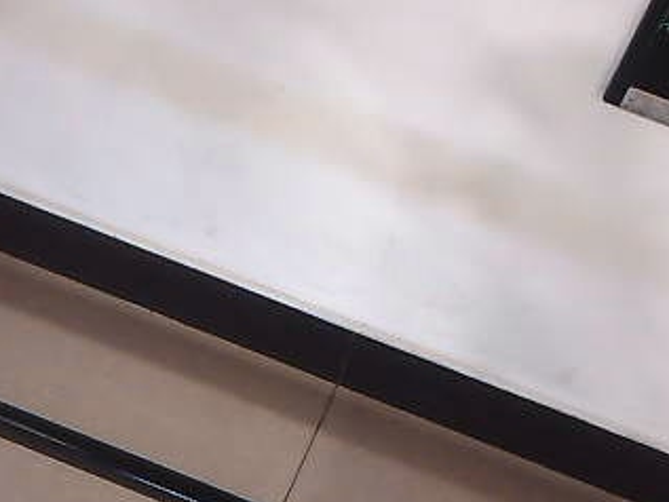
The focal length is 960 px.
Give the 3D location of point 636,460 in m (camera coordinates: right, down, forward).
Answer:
(0.222, 0.154, 0.692)

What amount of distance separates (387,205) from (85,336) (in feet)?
0.897

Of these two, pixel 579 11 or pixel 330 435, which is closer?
pixel 579 11

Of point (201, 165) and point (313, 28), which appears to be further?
point (201, 165)

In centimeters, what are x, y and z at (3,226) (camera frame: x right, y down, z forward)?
(-25.6, -1.8, 75.5)

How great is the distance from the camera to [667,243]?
0.553 metres

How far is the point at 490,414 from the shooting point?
71.4 cm

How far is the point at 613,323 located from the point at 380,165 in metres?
0.184

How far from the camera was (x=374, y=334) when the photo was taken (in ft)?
2.290

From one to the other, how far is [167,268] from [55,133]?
126 mm

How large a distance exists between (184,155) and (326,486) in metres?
0.254

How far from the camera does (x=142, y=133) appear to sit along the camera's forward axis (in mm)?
635

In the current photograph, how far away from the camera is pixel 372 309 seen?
688mm

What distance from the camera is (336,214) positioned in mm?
630

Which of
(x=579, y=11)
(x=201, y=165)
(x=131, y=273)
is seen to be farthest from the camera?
(x=131, y=273)

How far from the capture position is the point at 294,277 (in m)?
0.692

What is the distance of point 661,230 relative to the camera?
0.548m

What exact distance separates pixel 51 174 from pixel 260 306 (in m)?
0.177

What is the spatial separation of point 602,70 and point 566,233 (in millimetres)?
115

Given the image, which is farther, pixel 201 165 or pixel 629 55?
pixel 201 165

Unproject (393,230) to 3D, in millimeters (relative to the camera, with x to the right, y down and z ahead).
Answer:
(38, -13, 623)

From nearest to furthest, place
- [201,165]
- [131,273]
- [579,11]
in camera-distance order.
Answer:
[579,11] < [201,165] < [131,273]

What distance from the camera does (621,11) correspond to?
1.532ft
